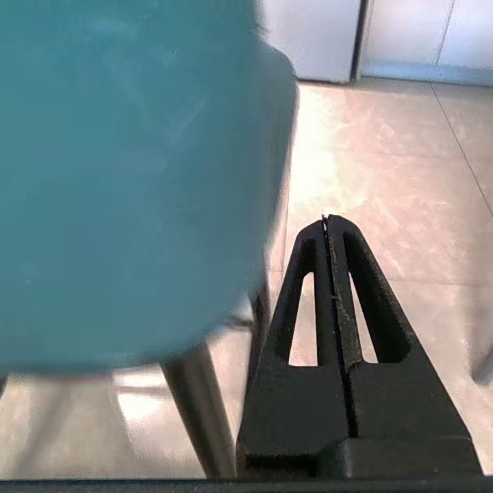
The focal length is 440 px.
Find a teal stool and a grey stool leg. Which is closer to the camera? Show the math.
Teal stool: at (89, 155), depth ≈ 15.3 cm
Grey stool leg: at (190, 374), depth ≈ 35.9 cm
Compare the depths: 15.3 < 35.9
Closer to the camera: teal stool
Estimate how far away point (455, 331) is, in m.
1.008
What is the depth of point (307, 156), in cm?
153.9
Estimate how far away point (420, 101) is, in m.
1.927
